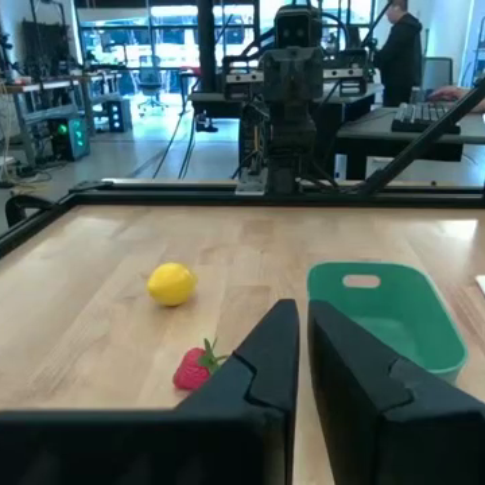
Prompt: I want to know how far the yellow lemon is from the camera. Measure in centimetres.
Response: approximately 42.4 cm

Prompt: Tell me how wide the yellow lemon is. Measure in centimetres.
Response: approximately 4.3 cm

